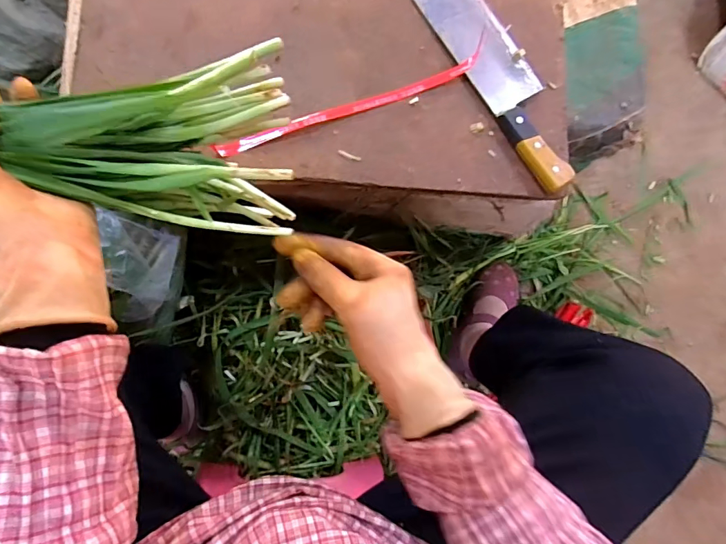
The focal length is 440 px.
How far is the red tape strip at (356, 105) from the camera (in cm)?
45.0
